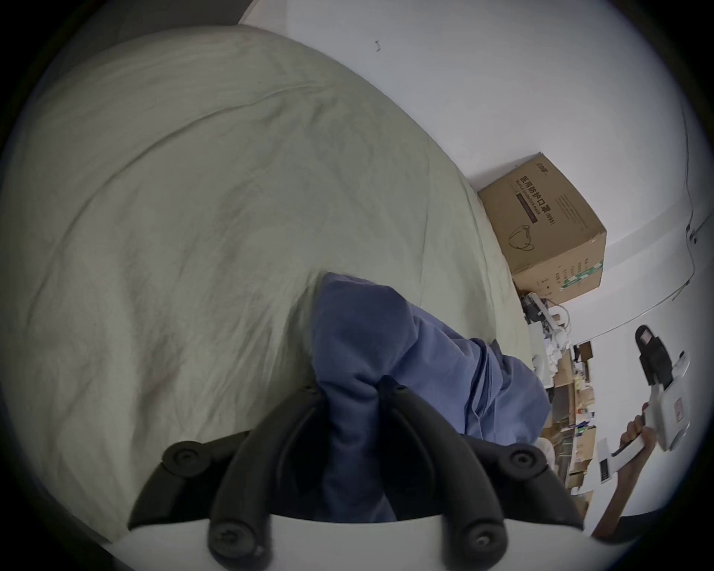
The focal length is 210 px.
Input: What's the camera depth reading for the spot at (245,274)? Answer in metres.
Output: 0.103
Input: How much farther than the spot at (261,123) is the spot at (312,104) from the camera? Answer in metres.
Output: 0.072
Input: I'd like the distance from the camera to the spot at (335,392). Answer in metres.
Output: 0.088
